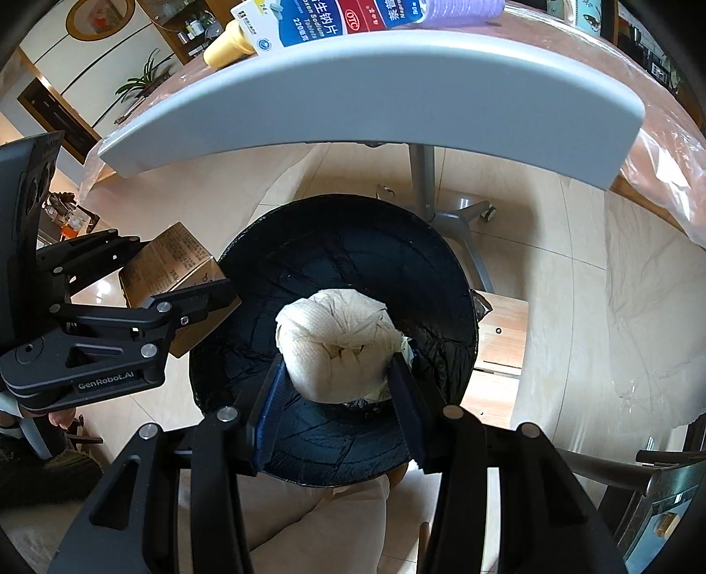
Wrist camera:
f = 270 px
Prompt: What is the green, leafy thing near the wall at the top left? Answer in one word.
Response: Plant

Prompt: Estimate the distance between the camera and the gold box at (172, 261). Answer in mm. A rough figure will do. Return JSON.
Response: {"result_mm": 132}

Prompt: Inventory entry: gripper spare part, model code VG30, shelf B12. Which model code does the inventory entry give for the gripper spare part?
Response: The model code given is VG30.

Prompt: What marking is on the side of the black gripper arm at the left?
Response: White lettering reading GenrobotAI

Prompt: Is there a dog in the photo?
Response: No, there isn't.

